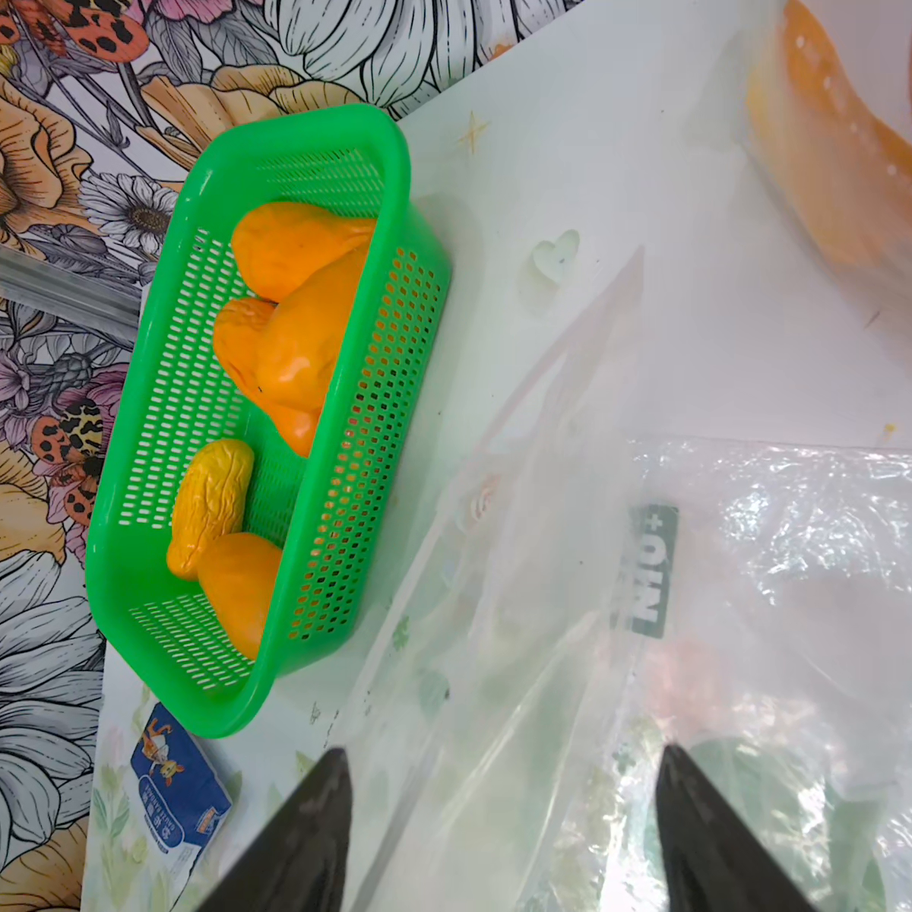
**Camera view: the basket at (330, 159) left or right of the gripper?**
Left.

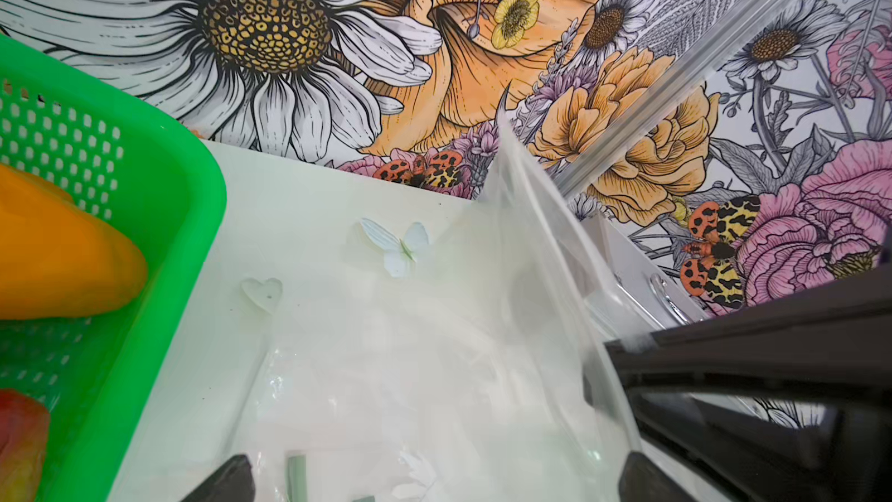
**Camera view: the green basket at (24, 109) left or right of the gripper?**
Left.

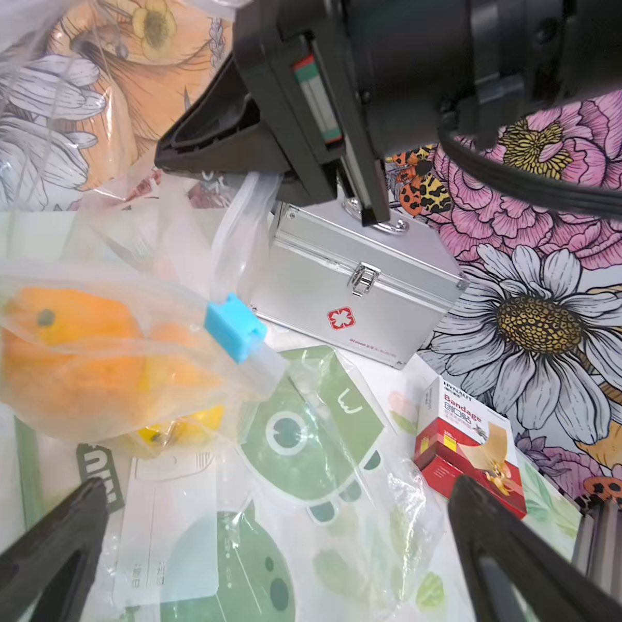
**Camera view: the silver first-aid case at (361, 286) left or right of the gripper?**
Right.

